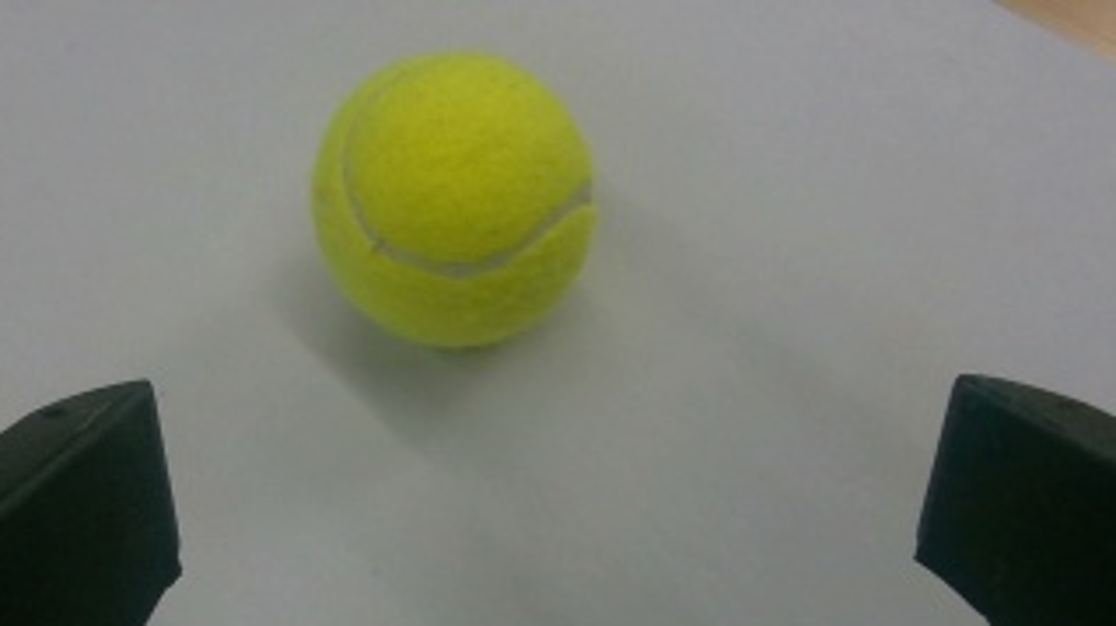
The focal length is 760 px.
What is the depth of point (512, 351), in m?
0.20
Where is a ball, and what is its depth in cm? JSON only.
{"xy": [456, 197], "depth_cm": 14.9}
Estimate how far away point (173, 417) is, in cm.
18.9
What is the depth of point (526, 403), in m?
0.19
